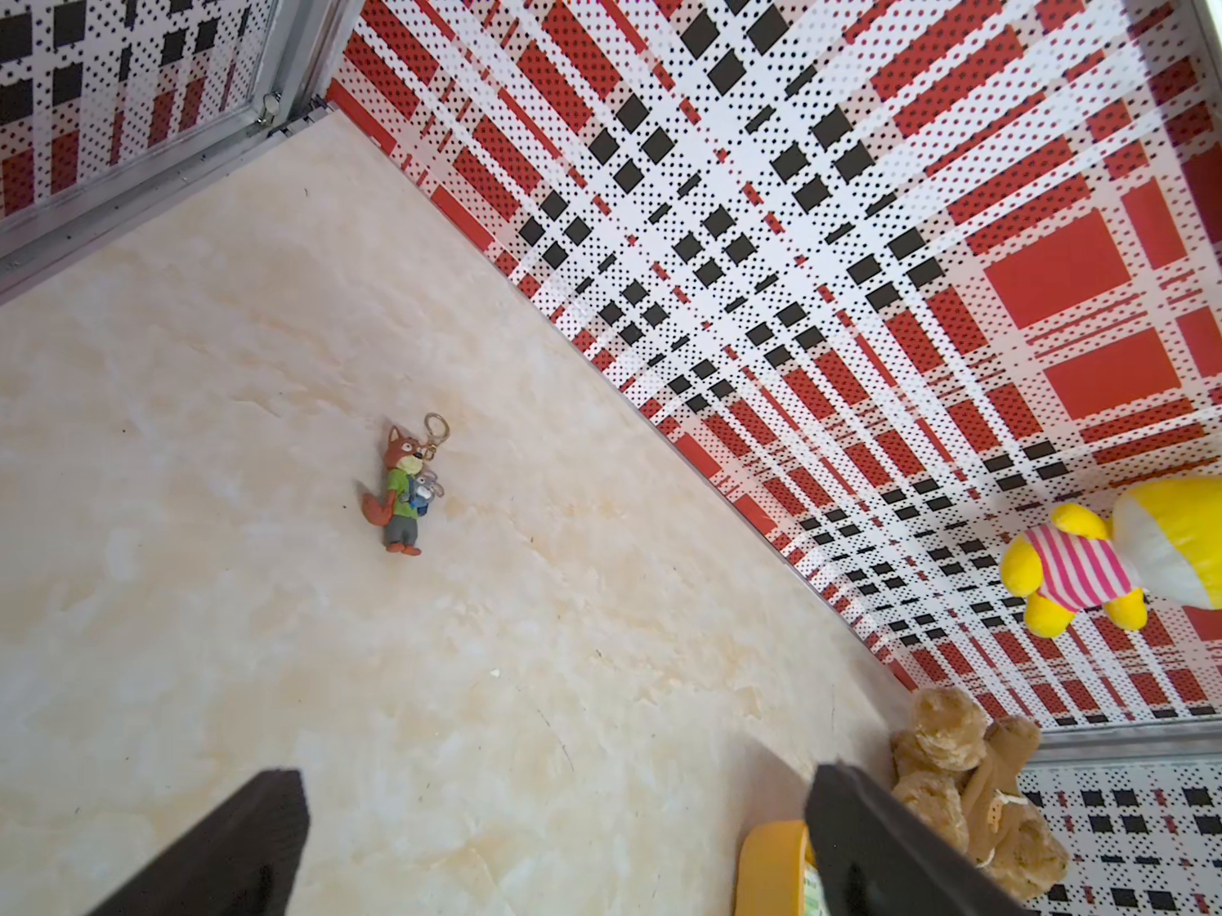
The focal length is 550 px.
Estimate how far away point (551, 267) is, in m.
0.56
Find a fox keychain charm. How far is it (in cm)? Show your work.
Pixel: (413, 488)
Edge pixels: (385, 472), (442, 494)
Span in pixels = √((442 − 385)² + (494 − 472)²) = 61 px
Physical span ≈ 4.1 cm
Depth = focal length × physical span / span in pixels = 550 × 4.1 / 61 = 37.0 cm
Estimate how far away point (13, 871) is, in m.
0.21
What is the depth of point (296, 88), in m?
0.45
